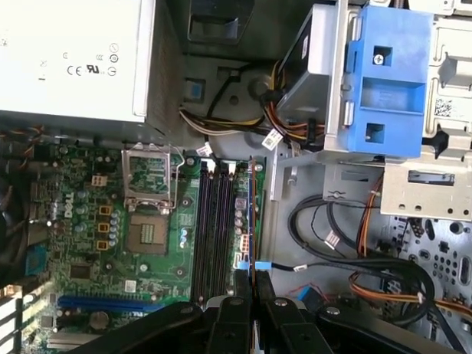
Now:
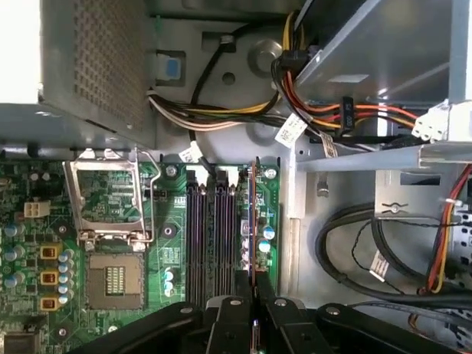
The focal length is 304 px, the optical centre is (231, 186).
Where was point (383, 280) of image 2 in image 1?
[333, 248]
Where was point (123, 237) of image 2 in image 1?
[155, 204]
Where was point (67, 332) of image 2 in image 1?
[112, 266]
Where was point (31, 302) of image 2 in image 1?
[89, 244]
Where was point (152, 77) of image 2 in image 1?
[182, 97]
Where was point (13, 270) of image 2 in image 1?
[79, 221]
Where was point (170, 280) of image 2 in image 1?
[184, 236]
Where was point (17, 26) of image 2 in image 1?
[139, 90]
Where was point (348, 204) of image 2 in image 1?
[313, 193]
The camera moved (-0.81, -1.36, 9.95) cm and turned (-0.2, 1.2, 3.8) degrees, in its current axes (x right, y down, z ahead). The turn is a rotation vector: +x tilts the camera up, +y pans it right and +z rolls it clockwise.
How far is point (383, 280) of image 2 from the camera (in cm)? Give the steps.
Same point in image 1: (333, 248)
Lens distortion: small
With the camera's turn undone = (333, 248) rotated by (0.2, -1.2, -3.8) degrees = (330, 240)
Disparity in x = 330 − 383 = -53 px
Pixels from centre = 330 − 231 = 99 px
Depth = (focal length × move right − pixels from centre × move ahead) ÷ disparity = (304 × (-0.81) − 99 × 9.95) ÷ (-53) = (-246.24 − 985.05) ÷ (-53) = -1231.29 ÷ (-53) = 23.2 cm
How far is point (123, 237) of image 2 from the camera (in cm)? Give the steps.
Same point in image 1: (155, 204)
Lens distortion: small
With the camera's turn undone = (155, 204) rotated by (0.2, -1.2, -3.8) degrees = (150, 208)
Disparity in y = 208 − 237 = -29 px
Pixels from centre = 208 − 186 = 22 px
Depth = (focal length × move down − pixels from centre × move ahead) ÷ disparity = (304 × (-1.36) − 22 × 9.95) ÷ (-29) = (-413.44 − 218.9) ÷ (-29) = -632.34 ÷ (-29) = 21.8 cm
